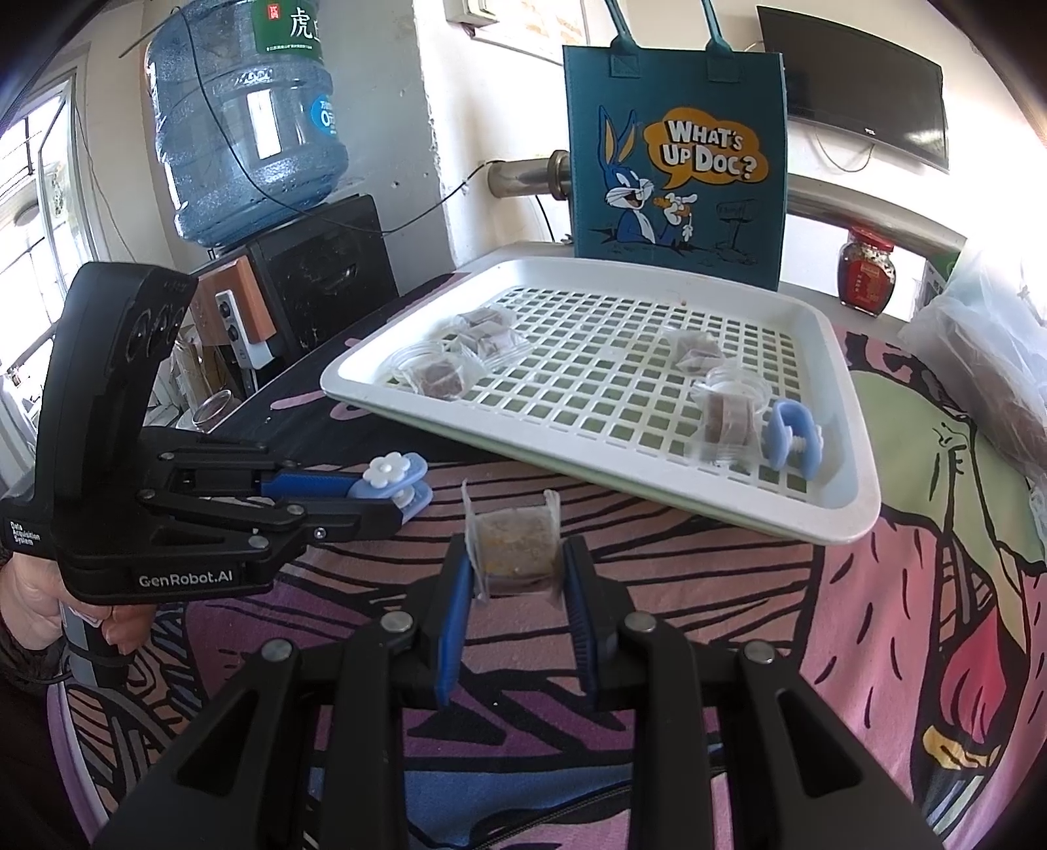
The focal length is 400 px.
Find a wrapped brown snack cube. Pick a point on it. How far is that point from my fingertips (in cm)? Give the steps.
Where the fingertips would meet: pixel (521, 552), depth ≈ 12.9 cm
Wrapped brown snack cube: pixel (514, 540), depth ≈ 11.1 cm
Forward = object depth - fingertip depth = 11.1 - 12.9 = -1.8 cm
Right of the fingertips ≈ -0.2 cm
Down from the fingertips ≈ -0.9 cm
Total distance = √(forward² + right² + down²) = √((-1.8)² + (-0.2)² + (-0.9)²) = 2.0 cm
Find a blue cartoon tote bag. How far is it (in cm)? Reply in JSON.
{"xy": [678, 157], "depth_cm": 34.3}
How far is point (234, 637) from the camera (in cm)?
14.0
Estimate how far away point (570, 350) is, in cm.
27.4
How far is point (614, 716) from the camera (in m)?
0.11
